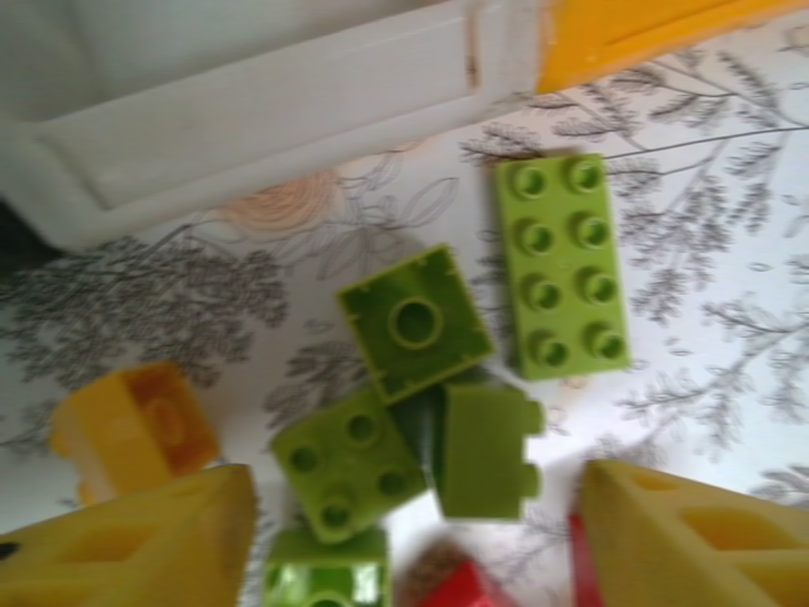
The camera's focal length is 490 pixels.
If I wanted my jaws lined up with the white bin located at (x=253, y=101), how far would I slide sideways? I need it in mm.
36mm to the left
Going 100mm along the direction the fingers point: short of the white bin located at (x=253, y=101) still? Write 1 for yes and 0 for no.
0
